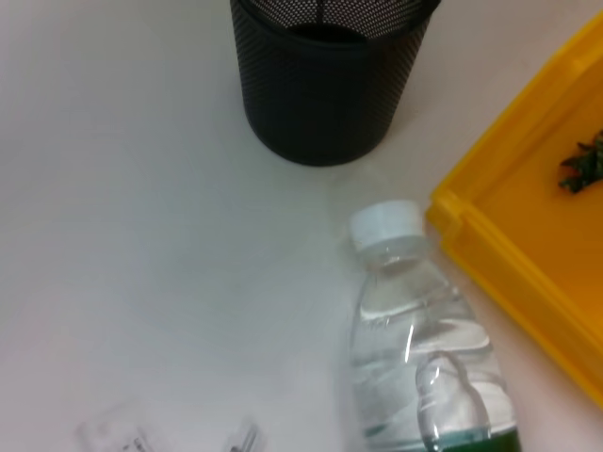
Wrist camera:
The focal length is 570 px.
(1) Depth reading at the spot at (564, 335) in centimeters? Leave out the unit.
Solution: 21.8
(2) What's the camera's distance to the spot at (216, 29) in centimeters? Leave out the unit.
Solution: 30.8
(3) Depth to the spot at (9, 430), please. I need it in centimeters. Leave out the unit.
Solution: 24.4
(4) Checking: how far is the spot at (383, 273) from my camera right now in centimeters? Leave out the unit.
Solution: 25.1
